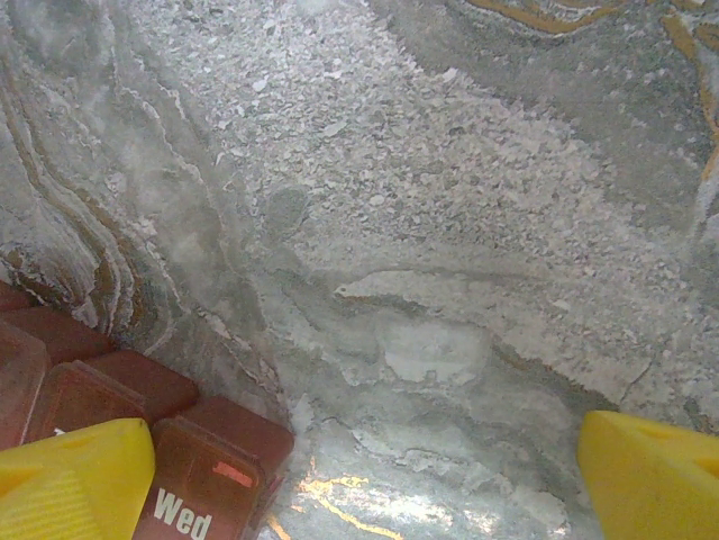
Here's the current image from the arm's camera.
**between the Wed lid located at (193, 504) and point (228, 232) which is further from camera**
point (228, 232)

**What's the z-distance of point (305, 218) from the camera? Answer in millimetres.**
about 109 mm

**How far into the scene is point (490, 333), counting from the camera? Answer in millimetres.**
about 101 mm

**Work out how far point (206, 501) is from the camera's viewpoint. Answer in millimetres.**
about 92 mm

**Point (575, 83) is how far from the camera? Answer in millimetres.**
about 95 mm

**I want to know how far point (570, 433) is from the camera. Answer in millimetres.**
about 99 mm

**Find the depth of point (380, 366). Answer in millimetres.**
about 107 mm

